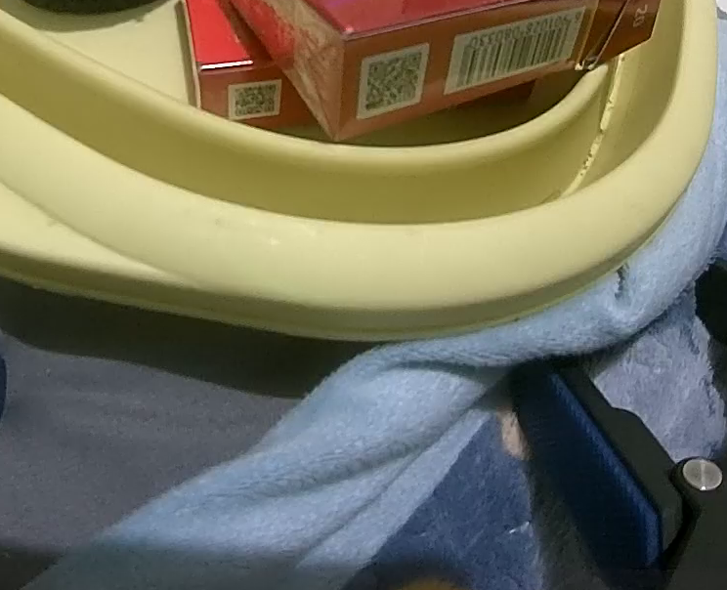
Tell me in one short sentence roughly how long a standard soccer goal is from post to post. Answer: A standard soccer goal is about 7.32 metres wide between the posts.
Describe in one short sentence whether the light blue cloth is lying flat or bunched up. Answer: The light blue cloth is bunched up in folds.
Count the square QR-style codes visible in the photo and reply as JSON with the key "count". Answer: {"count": 2}
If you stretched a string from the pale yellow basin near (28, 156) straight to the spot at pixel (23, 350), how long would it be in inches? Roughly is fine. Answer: 2 inches
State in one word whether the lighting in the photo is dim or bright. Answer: Dim
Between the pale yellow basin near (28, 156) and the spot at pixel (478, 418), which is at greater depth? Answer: the spot at pixel (478, 418)
